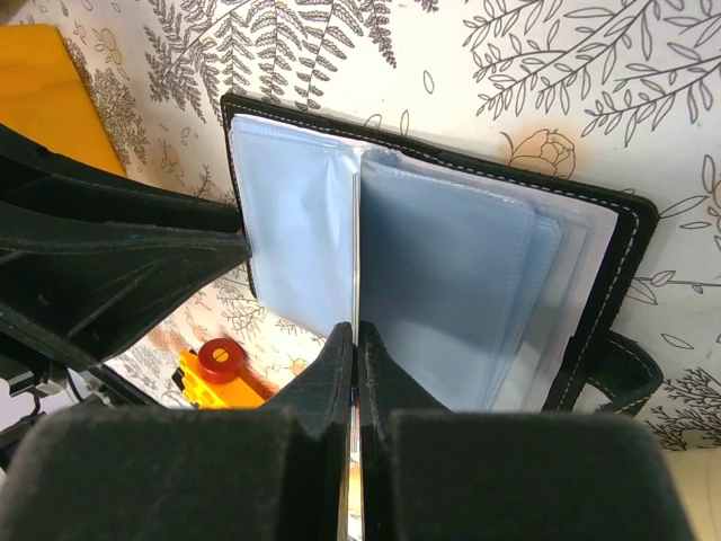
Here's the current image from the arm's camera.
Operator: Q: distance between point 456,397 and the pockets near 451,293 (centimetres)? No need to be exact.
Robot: Approximately 4 cm.
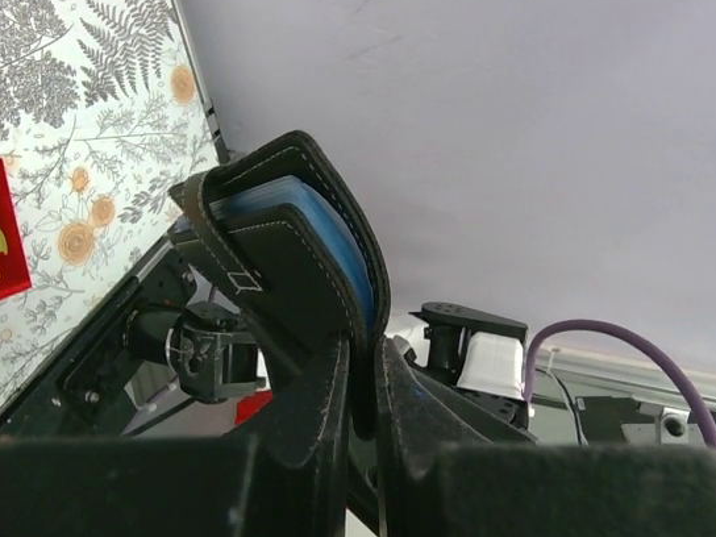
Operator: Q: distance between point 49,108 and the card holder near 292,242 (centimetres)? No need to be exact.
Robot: Approximately 39 cm.
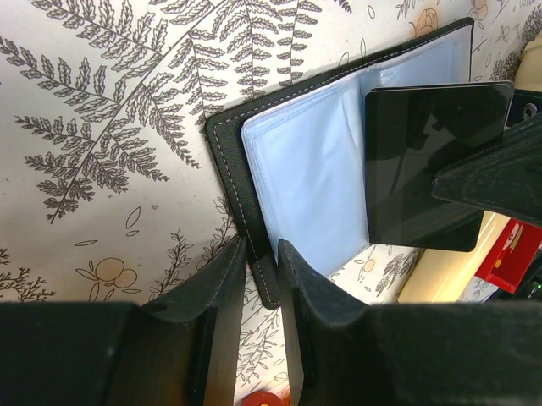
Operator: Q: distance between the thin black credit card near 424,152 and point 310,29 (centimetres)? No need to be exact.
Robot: Approximately 8 cm.
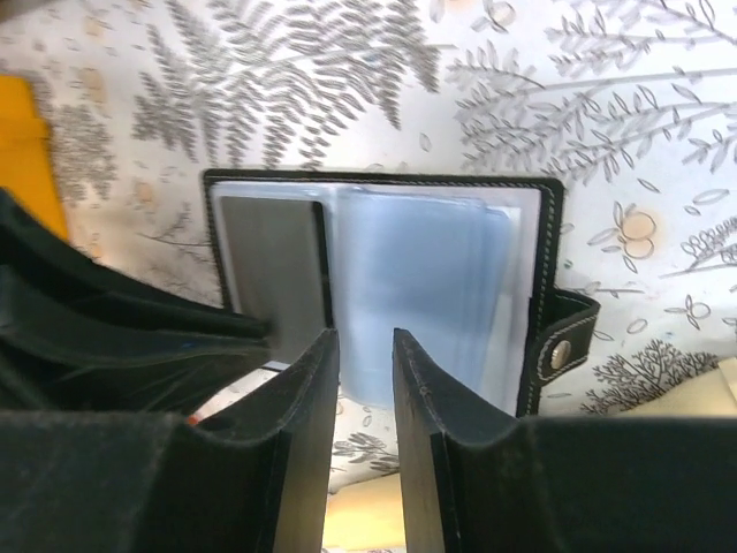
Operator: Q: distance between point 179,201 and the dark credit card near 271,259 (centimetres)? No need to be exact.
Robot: Approximately 6 cm.
